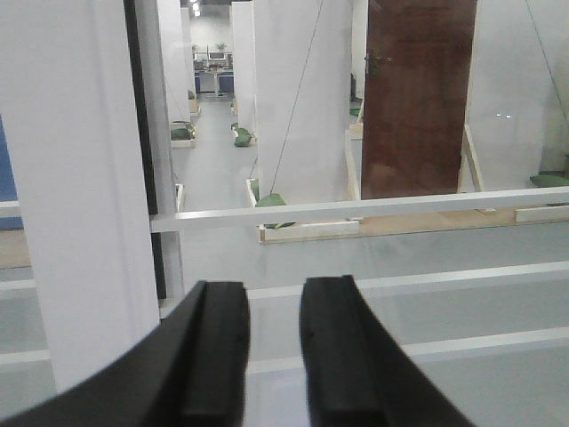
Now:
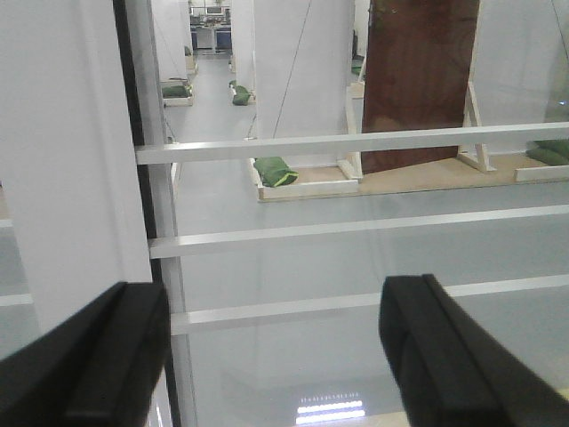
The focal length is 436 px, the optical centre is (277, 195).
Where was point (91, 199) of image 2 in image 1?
[109, 265]
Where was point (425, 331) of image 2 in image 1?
on the gripper
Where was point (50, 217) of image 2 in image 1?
[70, 281]
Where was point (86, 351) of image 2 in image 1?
on the gripper
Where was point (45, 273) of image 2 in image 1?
[63, 332]
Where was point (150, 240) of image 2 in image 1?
[160, 301]
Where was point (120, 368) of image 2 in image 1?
on the gripper
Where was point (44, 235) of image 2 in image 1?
[64, 297]
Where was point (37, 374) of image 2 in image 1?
on the gripper
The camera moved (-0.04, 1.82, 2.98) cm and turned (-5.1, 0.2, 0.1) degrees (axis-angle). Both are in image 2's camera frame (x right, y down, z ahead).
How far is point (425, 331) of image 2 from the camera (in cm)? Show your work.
In image 1: it moves with the camera, so can't triangulate
Depth by eye: about 9.2 cm
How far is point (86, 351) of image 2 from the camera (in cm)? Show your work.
In image 1: it moves with the camera, so can't triangulate
Depth by eye: about 8.6 cm
